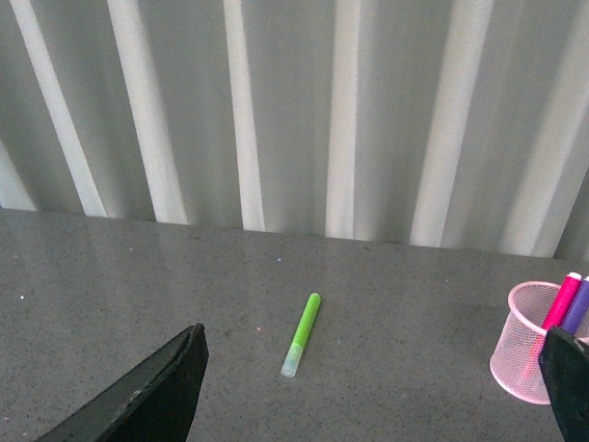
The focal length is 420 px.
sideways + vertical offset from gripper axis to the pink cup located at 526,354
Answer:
right by 7.2 inches / down by 8.6 inches
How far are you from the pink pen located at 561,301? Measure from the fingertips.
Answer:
14.7 inches
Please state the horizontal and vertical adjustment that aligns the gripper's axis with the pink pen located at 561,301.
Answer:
right by 8.6 inches / down by 6.8 inches
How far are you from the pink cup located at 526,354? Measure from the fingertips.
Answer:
14.3 inches
